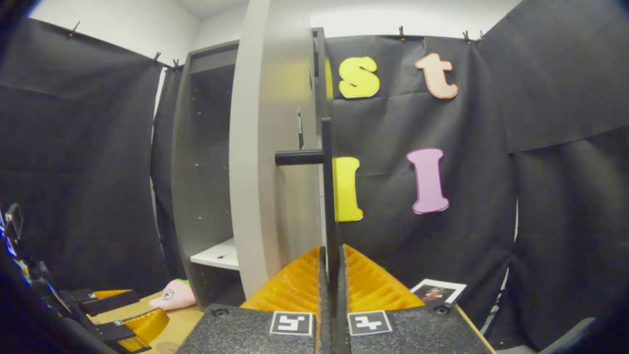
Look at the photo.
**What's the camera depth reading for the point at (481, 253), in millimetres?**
Around 782 millimeters

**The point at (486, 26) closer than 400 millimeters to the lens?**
Nope

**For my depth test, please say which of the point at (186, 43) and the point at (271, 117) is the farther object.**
The point at (186, 43)

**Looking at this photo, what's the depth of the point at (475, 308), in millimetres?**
Around 787 millimeters

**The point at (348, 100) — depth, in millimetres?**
Around 964 millimeters

